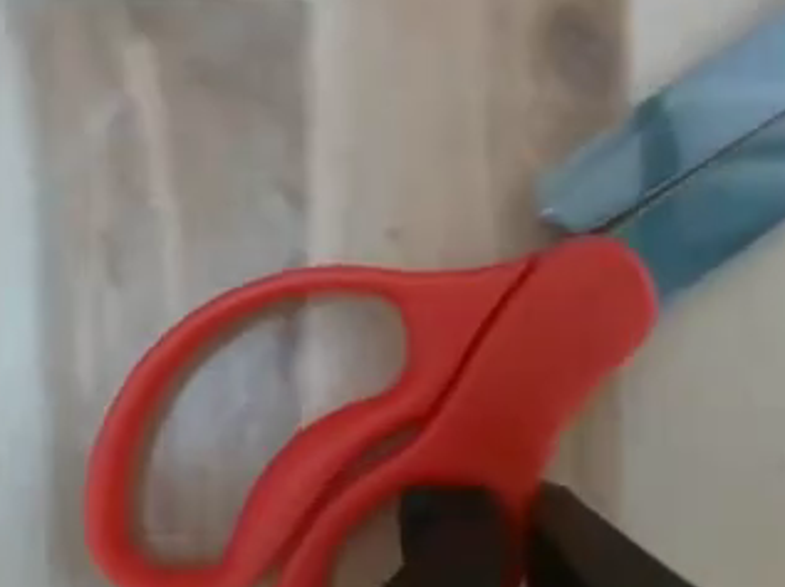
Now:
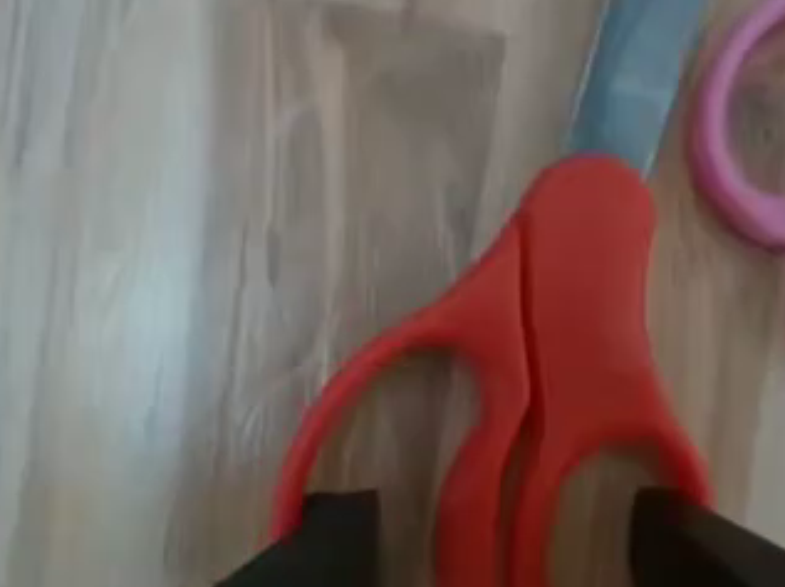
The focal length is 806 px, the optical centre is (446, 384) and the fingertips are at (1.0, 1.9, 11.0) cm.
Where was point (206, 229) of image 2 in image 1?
[41, 239]
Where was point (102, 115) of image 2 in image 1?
out of view
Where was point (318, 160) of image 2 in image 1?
[141, 154]
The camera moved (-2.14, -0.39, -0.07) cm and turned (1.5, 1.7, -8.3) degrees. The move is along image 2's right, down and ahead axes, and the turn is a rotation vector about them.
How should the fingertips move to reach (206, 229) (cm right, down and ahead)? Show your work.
Same point in image 1: (41, 239)
Lens distortion: small
Without the rotation = (41, 239) rotated by (-1.5, -1.7, 8.3) degrees = (37, 199)
Disparity in x = 37 - 206 = -169 px
Pixels from centre = 37 - 446 = -409 px
Depth = (focal length · move right - pixels from centre · move ahead) / disparity = (806 · (-2.14) - (-409) · (-0.07)) / (-169) = (-1724.84 - 28.63) / (-169) = -1753.47 / (-169) = 10.4 cm
Right of the camera = (x - centre x) · depth / focal length = (206 - 446) · 10.4 / 806 = -3.1 cm
Down from the camera = (y - centre y) · depth / focal length = (229 - 384) · 10.4 / 806 = -2.0 cm
Offset = (right, down, depth) - fingertips = (-3.1, -2.0, 10.4) - (1.0, 1.9, 11.0) = (-4.1, -3.9, -0.6) cm
Between the fingers? no
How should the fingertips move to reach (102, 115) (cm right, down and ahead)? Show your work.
Same point in image 1: out of view, so can't triangulate
Depth ≈ 10.1 cm
Right of the camera = (x - centre x) · depth / focal length = (102 - 446) · 10.1 / 806 = -4.3 cm
Down from the camera = (y - centre y) · depth / focal length = (115 - 384) · 10.1 / 806 = -3.4 cm
Offset = (right, down, depth) - fingertips = (-4.3, -3.4, 10.1) - (1.0, 1.9, 11.0) = (-5.3, -5.3, -0.9) cm
Between the fingers? no
